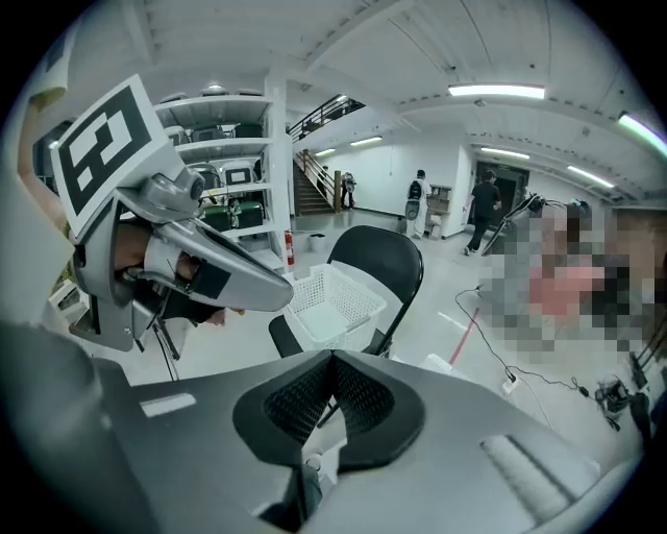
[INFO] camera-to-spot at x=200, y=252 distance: 7.2 centimeters
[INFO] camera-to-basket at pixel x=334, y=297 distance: 70.3 centimeters
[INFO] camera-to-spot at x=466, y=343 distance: 93.6 centimeters
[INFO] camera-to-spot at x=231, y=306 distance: 9.4 centimeters
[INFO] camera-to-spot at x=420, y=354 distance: 92.1 centimeters
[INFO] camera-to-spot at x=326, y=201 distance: 493.0 centimeters
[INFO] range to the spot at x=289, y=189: 356.5 centimeters
